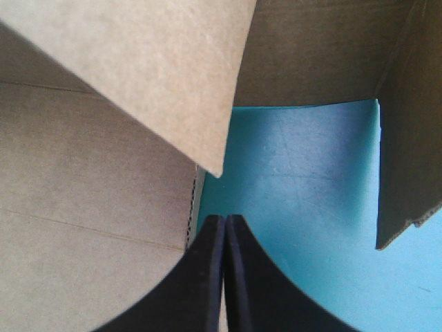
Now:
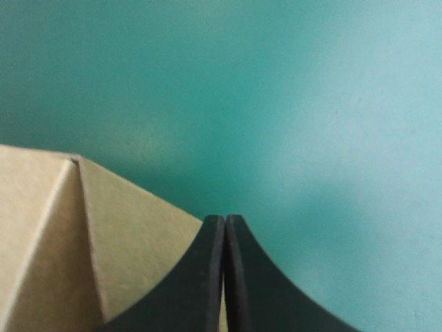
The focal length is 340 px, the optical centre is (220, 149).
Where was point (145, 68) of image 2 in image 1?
out of view
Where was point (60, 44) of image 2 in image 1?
out of view
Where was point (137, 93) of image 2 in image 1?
out of view
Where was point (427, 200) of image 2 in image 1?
out of view
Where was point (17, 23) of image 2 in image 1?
out of view
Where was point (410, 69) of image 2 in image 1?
out of view
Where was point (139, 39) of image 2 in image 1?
out of view
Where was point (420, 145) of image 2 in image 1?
out of view
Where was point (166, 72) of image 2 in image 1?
out of view
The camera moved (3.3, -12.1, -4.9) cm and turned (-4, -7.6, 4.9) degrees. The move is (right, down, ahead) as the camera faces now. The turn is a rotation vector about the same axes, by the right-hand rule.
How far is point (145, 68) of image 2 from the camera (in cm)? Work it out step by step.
Same point in image 1: out of view, so can't triangulate
Estimated depth: about 32.3 cm
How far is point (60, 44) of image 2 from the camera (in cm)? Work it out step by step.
Same point in image 1: out of view, so can't triangulate
Estimated depth: about 35.7 cm
